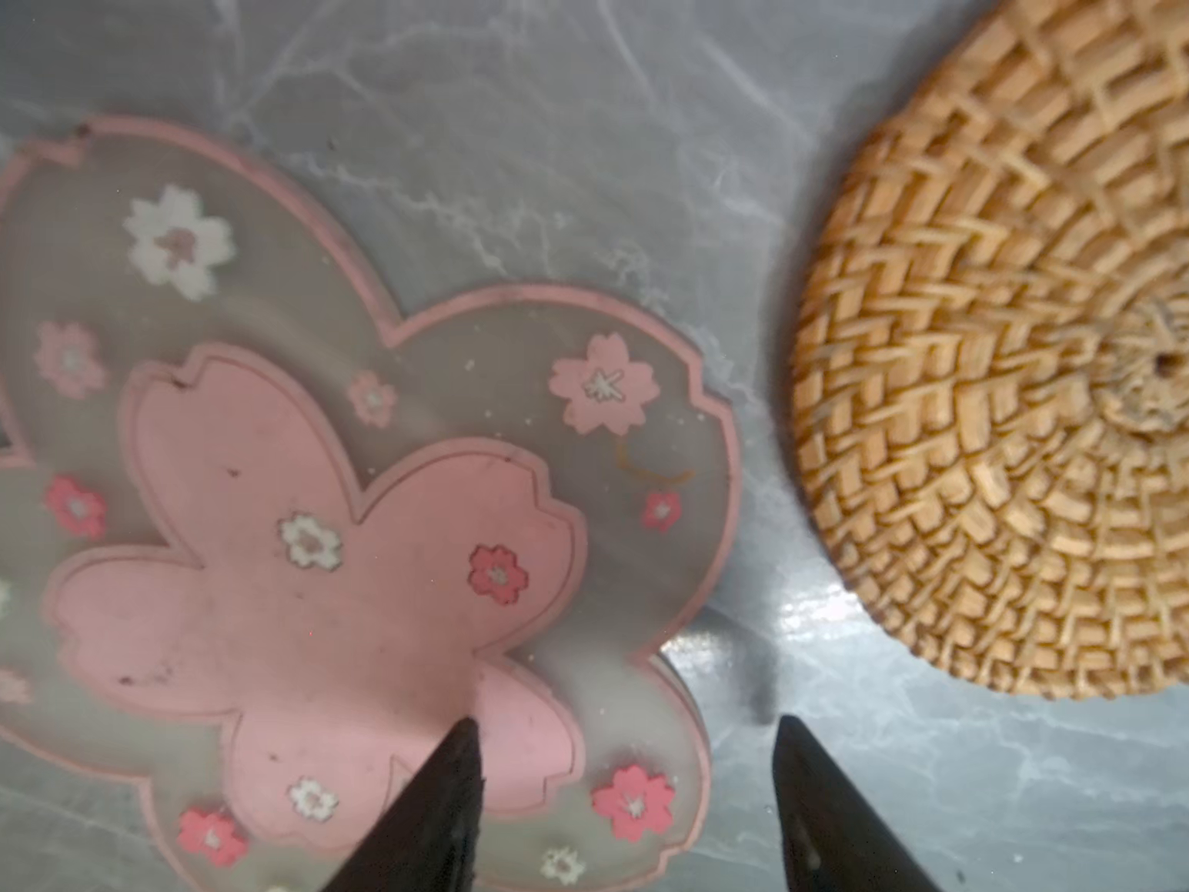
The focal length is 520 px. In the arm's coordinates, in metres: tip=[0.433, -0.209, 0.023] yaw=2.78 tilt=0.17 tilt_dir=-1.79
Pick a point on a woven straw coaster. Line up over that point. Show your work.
Woven straw coaster: at (1090, 389)
Where the gripper would land: (625, 717)
Error right in the picture ≈ 0.068 m
Error up in the picture ≈ 0.062 m
Picture right, in the arm's axes = (cos(yaw), sin(yaw)) = (cos(2.78), sin(2.78)) = (-0.935, 0.354)
Picture up, in the arm's axes = (-sin(yaw), cos(yaw)) = (-0.354, -0.935)
Move = error right · picture right + error up · picture up = 0.068 · (-0.935, 0.354) + 0.062 · (-0.354, -0.935) = (-0.086, -0.034) m
Goal = tip + move = (0.433, -0.209) + (-0.086, -0.034) = (0.347, -0.243) m
Distance to move = √((-0.086)² + (-0.034)²) = 0.092 m
Already lined up (within 0.02 m)? 0.092 ≥ 0.02, so no
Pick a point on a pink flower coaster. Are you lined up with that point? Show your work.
Pink flower coaster: at (351, 530)
Where the gripper would land: (625, 717)
Error right in the picture ≈ -0.046 m
Error up in the picture ≈ 0.038 m
Picture right, in the arm's axes = (cos(yaw), sin(yaw)) = (cos(2.78), sin(2.78)) = (-0.935, 0.354)
Picture up, in the arm's axes = (-sin(yaw), cos(yaw)) = (-0.354, -0.935)
Move = error right · picture right + error up · picture up = -0.046 · (-0.935, 0.354) + 0.038 · (-0.354, -0.935) = (0.030, -0.052) m
Goal = tip + move = (0.433, -0.209) + (0.030, -0.052) = (0.463, -0.261) m
Distance to move = √(0.030² + (-0.052)²) = 0.060 m
Lined up (within 0.02 m)? 0.060 ≥ 0.02, so no
